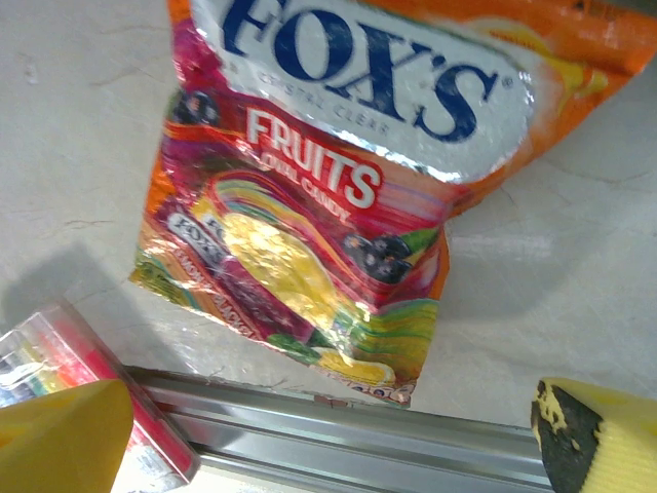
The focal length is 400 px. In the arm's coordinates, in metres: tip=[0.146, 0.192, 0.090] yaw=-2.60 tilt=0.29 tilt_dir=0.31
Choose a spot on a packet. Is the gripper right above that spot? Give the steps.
Packet: pixel (334, 127)
Where the gripper would land: (361, 320)
Gap right in the picture ≈ -0.008 m
Gap up in the picture ≈ 0.057 m
Picture right, in the arm's axes = (cos(yaw), sin(yaw)) = (cos(-2.60), sin(-2.60)) = (-0.857, -0.516)
Picture up, in the arm's axes = (-sin(yaw), cos(yaw)) = (0.516, -0.857)
Move = gap right · picture right + gap up · picture up = -0.008 · (-0.857, -0.516) + 0.057 · (0.516, -0.857) = (0.036, -0.045) m
New position = tip + move = (0.146, 0.192) + (0.036, -0.045) = (0.182, 0.147) m
Distance to move = √(0.036² + (-0.045)²) = 0.058 m
Lined up (within 0.02 m)? 0.058 ≥ 0.02, so no
